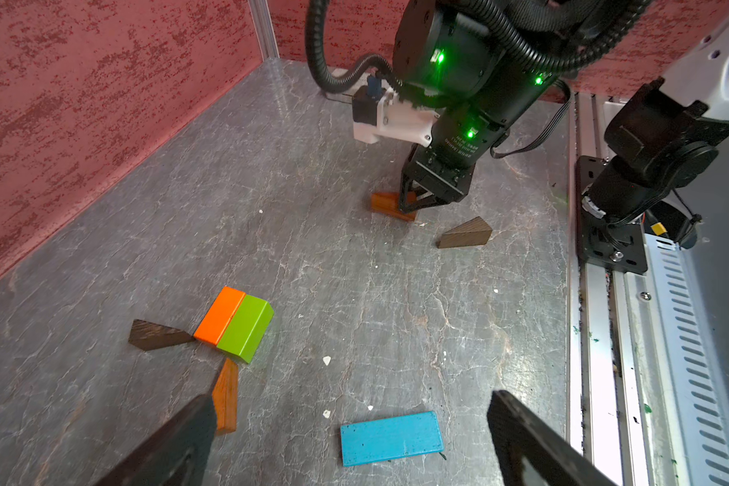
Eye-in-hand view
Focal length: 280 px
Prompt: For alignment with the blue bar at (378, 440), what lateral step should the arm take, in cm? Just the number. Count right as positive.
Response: 2.4

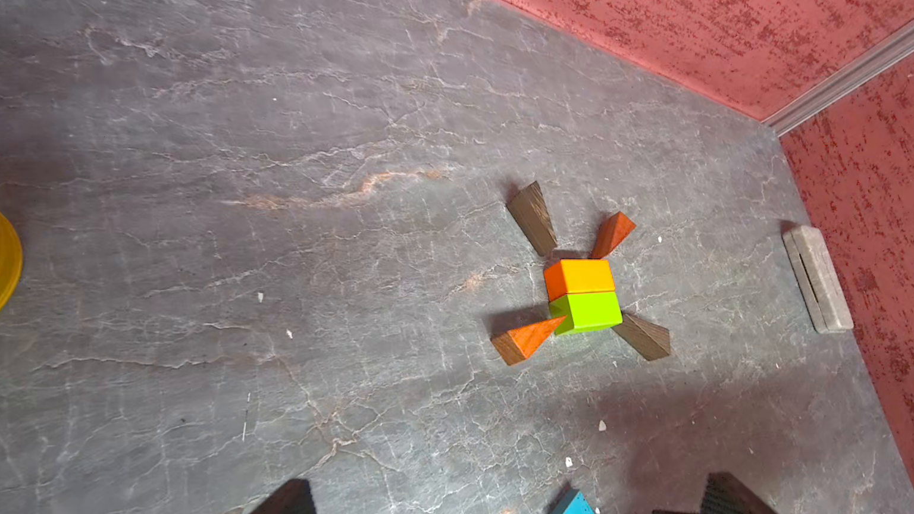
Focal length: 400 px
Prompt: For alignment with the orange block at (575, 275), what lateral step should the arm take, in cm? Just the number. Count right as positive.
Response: 6.1

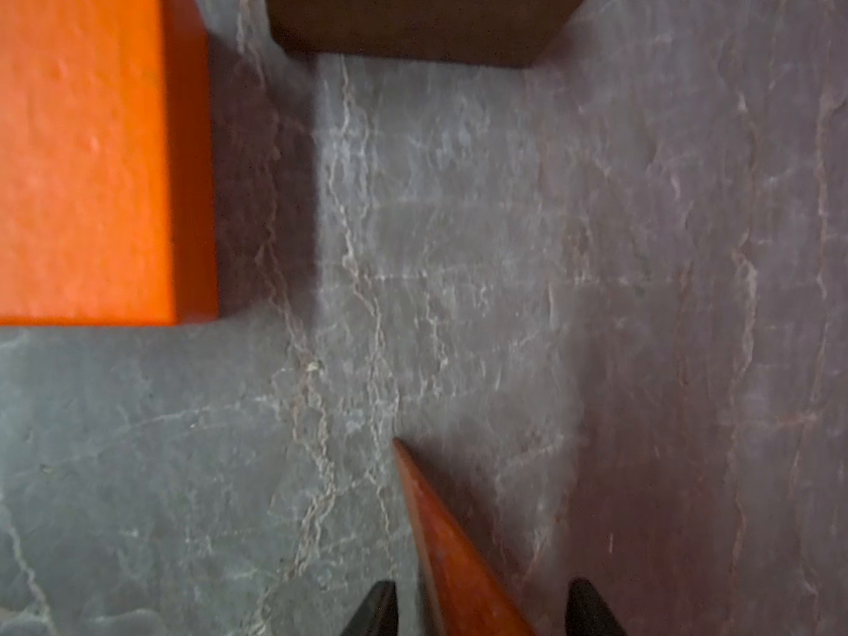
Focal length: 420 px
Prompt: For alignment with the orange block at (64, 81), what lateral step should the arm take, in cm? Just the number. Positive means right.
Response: -6.0

